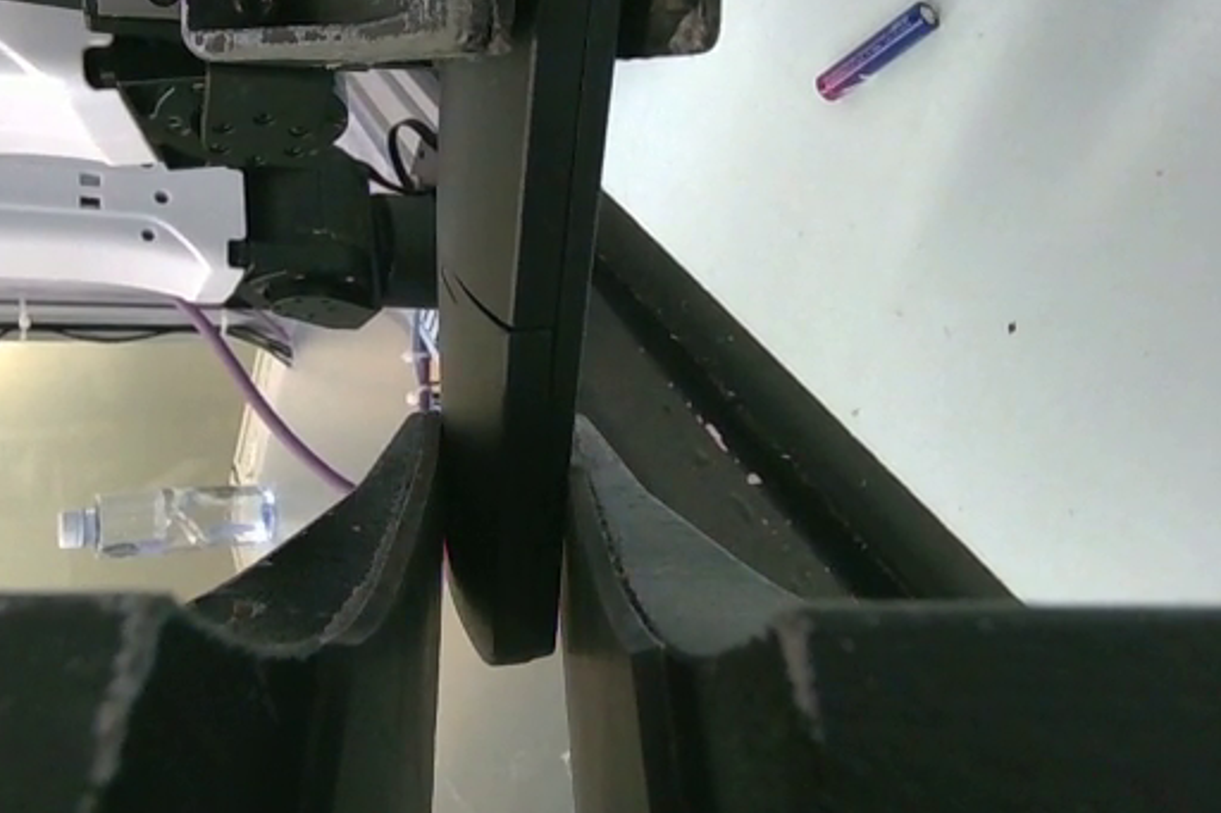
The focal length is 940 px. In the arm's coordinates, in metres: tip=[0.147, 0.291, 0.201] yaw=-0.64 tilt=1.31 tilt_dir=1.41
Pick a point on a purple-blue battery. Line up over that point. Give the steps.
Purple-blue battery: pixel (916, 22)
Spot straight below the gripper: (1124, 438)
Gap right in the picture ≈ -0.042 m
Gap up in the picture ≈ 0.130 m
Picture right, in the arm's axes = (cos(yaw), sin(yaw)) = (cos(-0.64), sin(-0.64)) = (0.802, -0.597)
Picture up, in the arm's axes = (-sin(yaw), cos(yaw)) = (0.597, 0.802)
Move = gap right · picture right + gap up · picture up = -0.042 · (0.802, -0.597) + 0.130 · (0.597, 0.802) = (0.044, 0.129) m
Target = tip + move = (0.147, 0.291) + (0.044, 0.129) = (0.191, 0.420) m
Length of the move = √(0.044² + 0.129²) = 0.136 m
Already lined up (within 0.02 m)? 0.136 ≥ 0.02, so no
